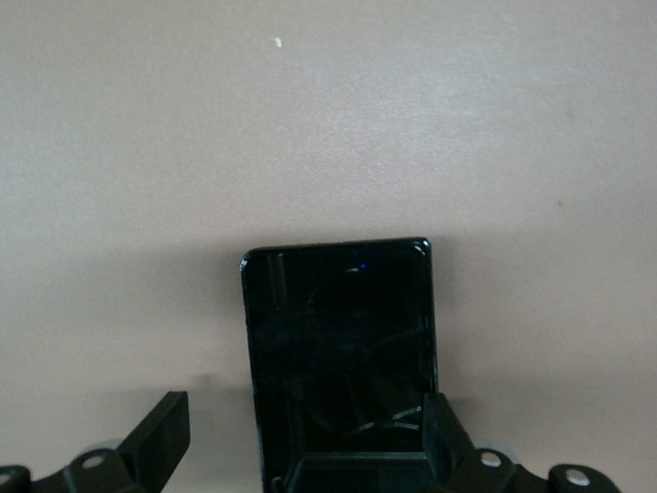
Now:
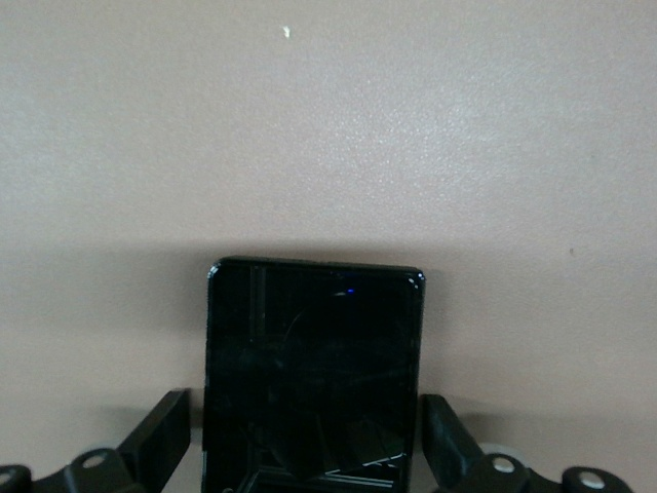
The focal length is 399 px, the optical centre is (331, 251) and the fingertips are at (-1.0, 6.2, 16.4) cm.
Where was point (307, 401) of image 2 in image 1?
[340, 365]
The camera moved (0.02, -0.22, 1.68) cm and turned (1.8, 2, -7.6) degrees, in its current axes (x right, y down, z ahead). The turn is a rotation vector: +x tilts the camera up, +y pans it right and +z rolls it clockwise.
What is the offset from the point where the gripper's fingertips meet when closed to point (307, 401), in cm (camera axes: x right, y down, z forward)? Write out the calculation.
In image 1: (340, 365)
Lens distortion: small
With the camera's turn undone = (340, 365) rotated by (-1.8, -2, 7.6) degrees = (310, 378)
Shift in y = 378 - 401 = -23 px
Pixels from centre = 378 - 251 = 127 px
Depth = (focal length * move down - pixels from centre * move ahead) / shift = (399 * (-0.22) - 127 * 1.68) / (-23) = (-87.78 - 213.36) / (-23) = -301.14 / (-23) = 13.1 cm
Right of the camera = (x - centre x) * depth / focal length = (307 - 331) * 13.1 / 399 = -0.8 cm
Down from the camera = (y - centre y) * depth / focal length = (401 - 251) * 13.1 / 399 = 4.9 cm
From the fingertips = (right, down, depth) - fingertips = (-0.8, 4.9, 13.1) - (-1.0, 6.2, 16.4) = (0.2, -1.3, -3.3) cm
Would closing now pinch that exact spot? maybe
